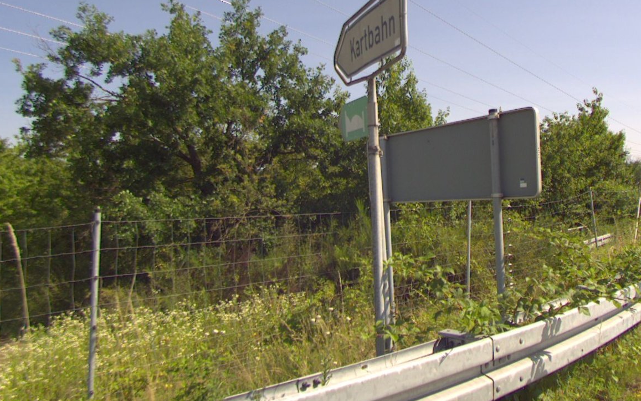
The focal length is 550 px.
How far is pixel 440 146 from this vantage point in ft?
18.5

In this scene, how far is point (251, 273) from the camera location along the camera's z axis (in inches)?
430

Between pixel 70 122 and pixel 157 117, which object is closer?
pixel 157 117

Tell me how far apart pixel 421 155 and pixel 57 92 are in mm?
10247

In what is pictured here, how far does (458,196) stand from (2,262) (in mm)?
17094

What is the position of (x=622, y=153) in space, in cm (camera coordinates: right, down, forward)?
(1386, -203, 2408)

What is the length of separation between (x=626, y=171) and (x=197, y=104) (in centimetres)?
2027

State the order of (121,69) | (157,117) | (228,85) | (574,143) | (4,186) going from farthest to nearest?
(574,143), (4,186), (228,85), (121,69), (157,117)

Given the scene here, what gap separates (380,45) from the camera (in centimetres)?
323

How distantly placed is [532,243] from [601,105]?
11.5 meters

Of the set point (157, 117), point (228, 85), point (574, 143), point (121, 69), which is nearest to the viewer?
point (157, 117)

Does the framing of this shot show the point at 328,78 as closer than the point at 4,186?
Yes

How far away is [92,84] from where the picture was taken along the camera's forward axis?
44.3 feet

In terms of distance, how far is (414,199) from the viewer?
599 centimetres

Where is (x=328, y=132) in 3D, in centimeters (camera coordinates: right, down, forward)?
(21, -157, 1316)

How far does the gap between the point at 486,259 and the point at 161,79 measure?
26.3ft

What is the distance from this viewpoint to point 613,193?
22369 millimetres

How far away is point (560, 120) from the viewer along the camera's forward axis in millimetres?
20628

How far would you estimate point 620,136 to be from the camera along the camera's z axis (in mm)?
23068

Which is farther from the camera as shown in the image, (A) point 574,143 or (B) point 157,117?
(A) point 574,143

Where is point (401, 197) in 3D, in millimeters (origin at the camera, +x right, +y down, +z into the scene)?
(934, -27, 6254)

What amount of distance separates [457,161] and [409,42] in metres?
2.80

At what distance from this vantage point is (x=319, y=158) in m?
13.6
